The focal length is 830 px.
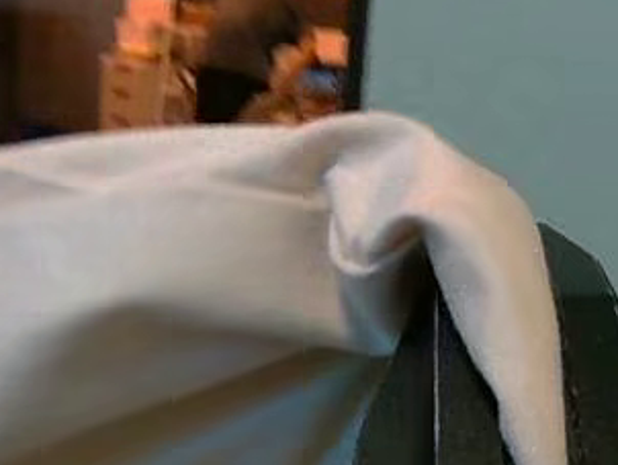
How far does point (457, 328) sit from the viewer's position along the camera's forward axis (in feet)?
0.25

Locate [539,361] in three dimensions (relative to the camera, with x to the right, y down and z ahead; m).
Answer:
(0.020, 0.011, 0.072)

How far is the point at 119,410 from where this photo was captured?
3.81 inches

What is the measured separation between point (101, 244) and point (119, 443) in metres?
0.02

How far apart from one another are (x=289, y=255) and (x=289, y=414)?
0.02 meters

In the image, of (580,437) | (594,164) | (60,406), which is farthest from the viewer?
(594,164)

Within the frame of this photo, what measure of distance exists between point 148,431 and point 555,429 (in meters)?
0.05

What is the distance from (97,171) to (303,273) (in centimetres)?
3.5

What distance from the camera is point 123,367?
0.10m

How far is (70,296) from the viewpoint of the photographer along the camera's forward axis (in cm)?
9.5

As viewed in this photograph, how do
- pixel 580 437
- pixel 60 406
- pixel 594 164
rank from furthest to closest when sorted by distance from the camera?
pixel 594 164 → pixel 60 406 → pixel 580 437

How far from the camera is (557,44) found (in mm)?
795

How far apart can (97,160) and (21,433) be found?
0.04 m

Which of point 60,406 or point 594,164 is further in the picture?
point 594,164

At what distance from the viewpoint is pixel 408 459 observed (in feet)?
0.23

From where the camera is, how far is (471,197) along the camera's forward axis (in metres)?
0.08

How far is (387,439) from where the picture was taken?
0.07 meters

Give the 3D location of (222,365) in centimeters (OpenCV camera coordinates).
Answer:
(-0.9, 1.5, 9.8)

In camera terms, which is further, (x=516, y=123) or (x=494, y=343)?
(x=516, y=123)

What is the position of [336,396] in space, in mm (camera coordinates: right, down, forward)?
(4, 18, 97)

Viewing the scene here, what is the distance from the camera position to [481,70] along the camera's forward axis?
0.83 meters

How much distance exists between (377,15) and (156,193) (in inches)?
31.91

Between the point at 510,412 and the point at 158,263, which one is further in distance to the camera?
the point at 158,263
